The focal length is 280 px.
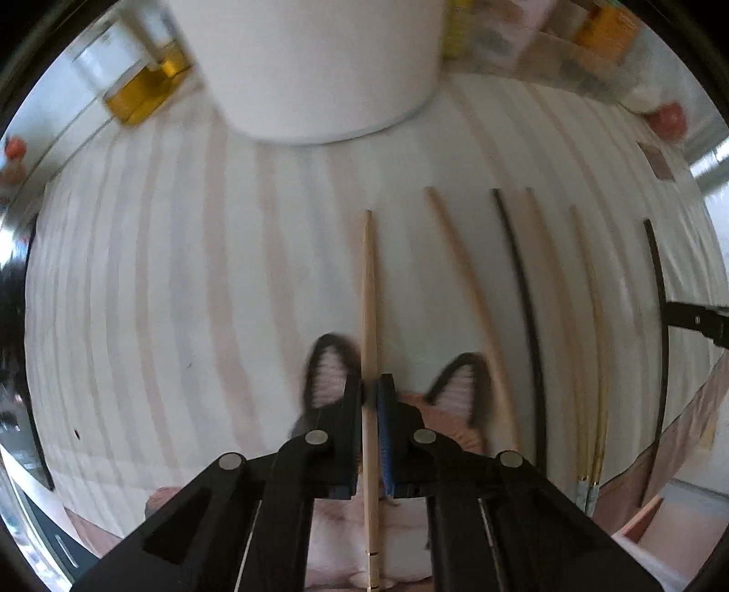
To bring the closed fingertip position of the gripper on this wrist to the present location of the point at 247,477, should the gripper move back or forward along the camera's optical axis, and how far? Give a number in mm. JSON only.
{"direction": "back", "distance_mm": 71}

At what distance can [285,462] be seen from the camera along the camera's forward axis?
0.210 feet

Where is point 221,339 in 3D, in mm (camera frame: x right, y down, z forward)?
(-81, 16, 141)

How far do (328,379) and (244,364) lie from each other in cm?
4.7

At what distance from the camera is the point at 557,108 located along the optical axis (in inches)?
6.22

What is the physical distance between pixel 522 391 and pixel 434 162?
0.14 m

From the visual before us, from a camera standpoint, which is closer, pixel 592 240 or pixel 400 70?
pixel 400 70

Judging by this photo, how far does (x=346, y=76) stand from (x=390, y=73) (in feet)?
0.08

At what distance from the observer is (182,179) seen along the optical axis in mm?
155

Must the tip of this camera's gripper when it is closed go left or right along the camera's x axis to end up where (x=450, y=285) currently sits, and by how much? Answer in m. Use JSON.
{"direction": "right", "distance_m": 0.043}

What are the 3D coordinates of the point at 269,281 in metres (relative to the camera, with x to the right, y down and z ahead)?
(-0.052, -0.016, 0.144)

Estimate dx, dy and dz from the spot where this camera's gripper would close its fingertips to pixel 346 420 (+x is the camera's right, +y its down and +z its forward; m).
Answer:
(-0.007, 0.002, -0.042)

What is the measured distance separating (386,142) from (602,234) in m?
0.17

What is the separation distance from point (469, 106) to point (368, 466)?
240 millimetres

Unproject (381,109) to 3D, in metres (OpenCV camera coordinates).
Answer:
(0.009, -0.122, 0.138)

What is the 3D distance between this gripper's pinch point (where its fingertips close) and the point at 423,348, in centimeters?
3.3

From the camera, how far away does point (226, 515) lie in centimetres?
4.6

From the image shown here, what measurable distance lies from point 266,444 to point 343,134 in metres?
0.19

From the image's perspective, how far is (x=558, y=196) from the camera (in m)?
0.15

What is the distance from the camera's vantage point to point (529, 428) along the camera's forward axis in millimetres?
132

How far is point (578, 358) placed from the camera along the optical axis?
136 millimetres

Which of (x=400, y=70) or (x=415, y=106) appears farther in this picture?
(x=415, y=106)

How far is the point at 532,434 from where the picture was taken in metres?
0.13

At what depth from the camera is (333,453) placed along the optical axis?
0.07m
